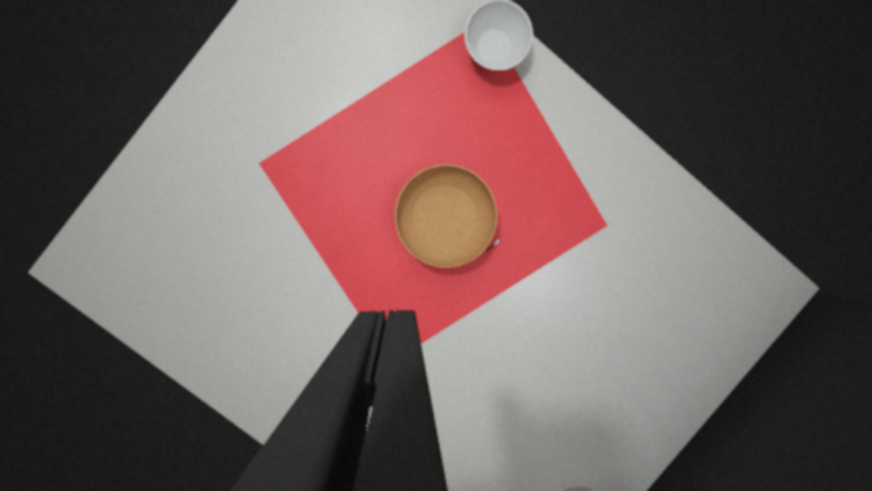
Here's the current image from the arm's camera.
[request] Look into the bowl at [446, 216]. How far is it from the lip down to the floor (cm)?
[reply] 3 cm.
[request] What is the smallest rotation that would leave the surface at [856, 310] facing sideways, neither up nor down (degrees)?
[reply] 0°.
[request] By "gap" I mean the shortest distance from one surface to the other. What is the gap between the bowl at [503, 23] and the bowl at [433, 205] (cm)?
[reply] 12 cm.
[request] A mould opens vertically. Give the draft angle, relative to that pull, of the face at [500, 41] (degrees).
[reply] 89°.
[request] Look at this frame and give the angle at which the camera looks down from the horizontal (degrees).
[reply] 86°.
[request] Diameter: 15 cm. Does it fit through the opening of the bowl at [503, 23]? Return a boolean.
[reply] False
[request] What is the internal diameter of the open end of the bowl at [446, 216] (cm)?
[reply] 12 cm.
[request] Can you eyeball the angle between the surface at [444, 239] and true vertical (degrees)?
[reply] 90°.
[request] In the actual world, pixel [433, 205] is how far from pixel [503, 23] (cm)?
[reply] 24 cm.
